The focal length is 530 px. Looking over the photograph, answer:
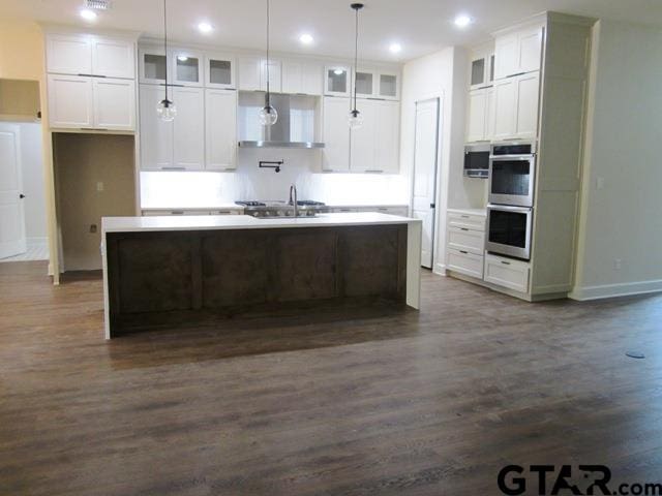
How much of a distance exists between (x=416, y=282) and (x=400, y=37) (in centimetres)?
309

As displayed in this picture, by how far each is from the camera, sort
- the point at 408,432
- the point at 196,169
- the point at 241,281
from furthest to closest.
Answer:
the point at 196,169 > the point at 241,281 > the point at 408,432

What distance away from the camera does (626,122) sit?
5.82m

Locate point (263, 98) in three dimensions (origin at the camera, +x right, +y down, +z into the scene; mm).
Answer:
(-953, -2103, 7406)

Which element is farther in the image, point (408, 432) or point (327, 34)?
point (327, 34)

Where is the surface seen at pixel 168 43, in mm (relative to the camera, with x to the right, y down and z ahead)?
(-2075, -2602, 6703)

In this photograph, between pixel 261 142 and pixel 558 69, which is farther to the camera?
pixel 261 142

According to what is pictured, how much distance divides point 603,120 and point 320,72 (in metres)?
3.74

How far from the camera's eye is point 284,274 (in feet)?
16.5

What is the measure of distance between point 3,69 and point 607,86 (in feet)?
22.5

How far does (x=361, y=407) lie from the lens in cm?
313

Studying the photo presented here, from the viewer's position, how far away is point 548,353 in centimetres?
411

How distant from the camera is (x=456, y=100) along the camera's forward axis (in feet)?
22.4

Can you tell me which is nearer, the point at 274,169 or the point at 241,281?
the point at 241,281

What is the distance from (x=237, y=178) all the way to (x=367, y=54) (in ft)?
8.25

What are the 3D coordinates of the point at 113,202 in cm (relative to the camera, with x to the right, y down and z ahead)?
(-293, -62, 709)

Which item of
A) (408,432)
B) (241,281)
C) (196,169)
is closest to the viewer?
(408,432)

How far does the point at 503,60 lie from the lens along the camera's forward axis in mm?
5945

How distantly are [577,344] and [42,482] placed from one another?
3.88 m

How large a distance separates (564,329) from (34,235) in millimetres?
8334

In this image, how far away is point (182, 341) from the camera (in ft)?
14.1

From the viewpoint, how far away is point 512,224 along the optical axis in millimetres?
5863

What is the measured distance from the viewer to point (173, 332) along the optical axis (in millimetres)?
4520
